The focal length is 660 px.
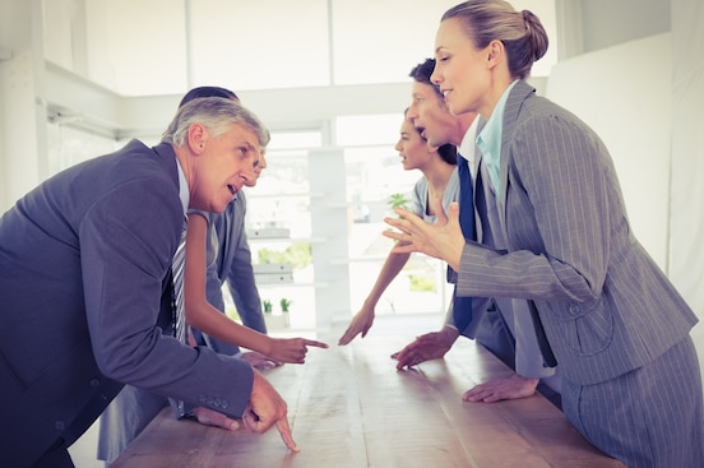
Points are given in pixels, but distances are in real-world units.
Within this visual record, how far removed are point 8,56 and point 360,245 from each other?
310 centimetres

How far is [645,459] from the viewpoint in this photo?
121 cm

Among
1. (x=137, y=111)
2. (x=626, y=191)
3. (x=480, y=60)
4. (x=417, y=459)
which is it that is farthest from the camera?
(x=137, y=111)

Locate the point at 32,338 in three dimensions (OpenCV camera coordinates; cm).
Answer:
(-61, 20, 126)

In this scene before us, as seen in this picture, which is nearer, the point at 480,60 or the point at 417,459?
the point at 417,459

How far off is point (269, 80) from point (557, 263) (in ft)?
17.0

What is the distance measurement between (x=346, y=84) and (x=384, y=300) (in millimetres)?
2015

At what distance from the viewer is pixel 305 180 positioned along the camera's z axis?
19.7ft

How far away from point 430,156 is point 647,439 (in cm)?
151

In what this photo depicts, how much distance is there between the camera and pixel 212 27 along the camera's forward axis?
19.7 feet

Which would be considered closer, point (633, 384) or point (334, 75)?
point (633, 384)

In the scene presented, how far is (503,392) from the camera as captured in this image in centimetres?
153

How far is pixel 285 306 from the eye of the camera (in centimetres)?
576

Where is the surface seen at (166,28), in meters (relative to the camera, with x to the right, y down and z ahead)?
(-1.68, -1.86, 6.02)

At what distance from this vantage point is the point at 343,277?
232 inches

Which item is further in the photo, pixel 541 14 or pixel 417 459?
pixel 541 14

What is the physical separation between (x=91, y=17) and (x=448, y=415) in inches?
205

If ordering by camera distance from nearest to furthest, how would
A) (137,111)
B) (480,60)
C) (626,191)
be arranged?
(480,60) → (626,191) → (137,111)

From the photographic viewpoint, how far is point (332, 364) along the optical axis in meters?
2.00

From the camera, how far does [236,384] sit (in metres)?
1.29

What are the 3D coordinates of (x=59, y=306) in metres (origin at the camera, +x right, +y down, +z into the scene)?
(-0.57, 0.14, 1.27)

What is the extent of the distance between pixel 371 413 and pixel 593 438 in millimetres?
472

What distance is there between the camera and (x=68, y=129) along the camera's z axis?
16.6 ft
